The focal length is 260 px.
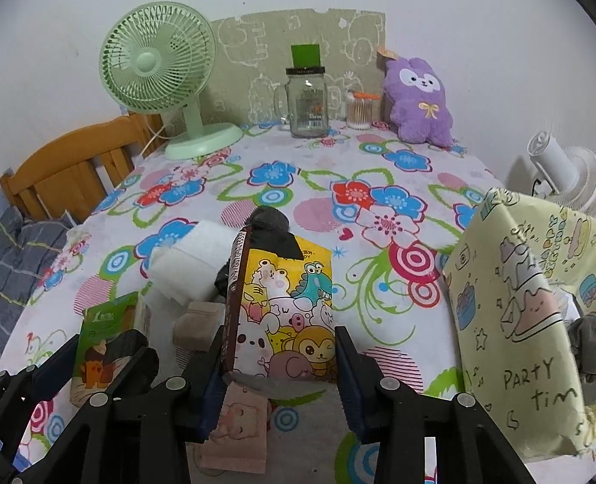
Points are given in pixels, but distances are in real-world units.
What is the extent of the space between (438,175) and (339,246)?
23.3cm

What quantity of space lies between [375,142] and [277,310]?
439 millimetres

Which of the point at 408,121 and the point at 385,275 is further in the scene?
the point at 408,121

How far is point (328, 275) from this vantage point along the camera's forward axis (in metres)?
0.122

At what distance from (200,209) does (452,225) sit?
30.3 centimetres

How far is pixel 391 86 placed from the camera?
17.62 inches

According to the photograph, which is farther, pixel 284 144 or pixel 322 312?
pixel 284 144

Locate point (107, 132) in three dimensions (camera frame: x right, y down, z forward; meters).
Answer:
(-0.514, -0.320, 0.542)

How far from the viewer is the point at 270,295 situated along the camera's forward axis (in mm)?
100

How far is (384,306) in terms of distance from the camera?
19.4 cm

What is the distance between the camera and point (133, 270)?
0.242 m

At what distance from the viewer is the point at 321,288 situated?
0.115m

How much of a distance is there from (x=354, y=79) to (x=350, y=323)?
1.810 feet

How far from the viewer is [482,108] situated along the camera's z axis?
0.501 metres

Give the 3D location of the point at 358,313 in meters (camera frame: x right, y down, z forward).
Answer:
(0.046, 0.053, 0.191)

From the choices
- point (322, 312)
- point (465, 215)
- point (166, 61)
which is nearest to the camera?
point (322, 312)

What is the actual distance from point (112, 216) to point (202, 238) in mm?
227

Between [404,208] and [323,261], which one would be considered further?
[404,208]

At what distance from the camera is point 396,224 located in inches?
10.56

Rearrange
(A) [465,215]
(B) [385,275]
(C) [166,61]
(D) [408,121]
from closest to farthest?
(B) [385,275], (A) [465,215], (C) [166,61], (D) [408,121]

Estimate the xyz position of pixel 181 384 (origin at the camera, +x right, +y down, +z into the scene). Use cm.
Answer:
(-3.7, 4.4, 6.8)

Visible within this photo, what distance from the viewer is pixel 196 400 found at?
65 millimetres

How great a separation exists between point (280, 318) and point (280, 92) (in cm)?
58.5
